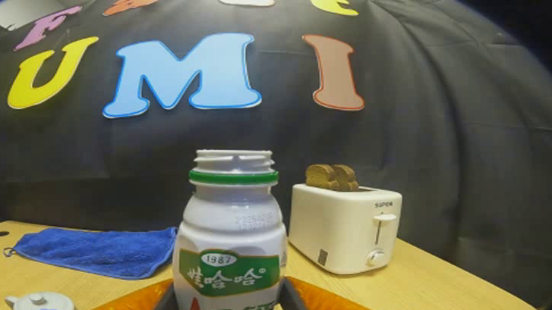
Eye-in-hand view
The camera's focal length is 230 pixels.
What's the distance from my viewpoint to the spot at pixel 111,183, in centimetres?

45.4 cm, roughly.

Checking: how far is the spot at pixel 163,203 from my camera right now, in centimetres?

48.8 cm, roughly.

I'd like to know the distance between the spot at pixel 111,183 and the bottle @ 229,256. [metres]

Approximately 0.524 m.

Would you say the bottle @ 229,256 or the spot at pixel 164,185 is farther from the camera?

It's the spot at pixel 164,185.

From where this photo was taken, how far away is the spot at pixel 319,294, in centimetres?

The camera is 10.7 cm from the spot at pixel 319,294.

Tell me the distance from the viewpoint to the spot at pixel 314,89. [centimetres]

Approximately 55.0 cm.

